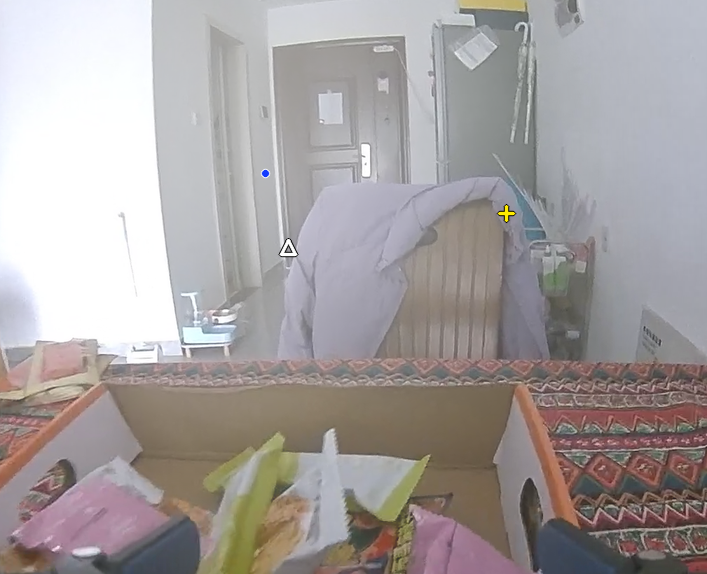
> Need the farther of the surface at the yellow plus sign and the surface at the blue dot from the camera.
surface at the blue dot
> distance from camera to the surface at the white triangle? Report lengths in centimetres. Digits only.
483
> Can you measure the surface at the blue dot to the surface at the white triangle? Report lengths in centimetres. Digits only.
75
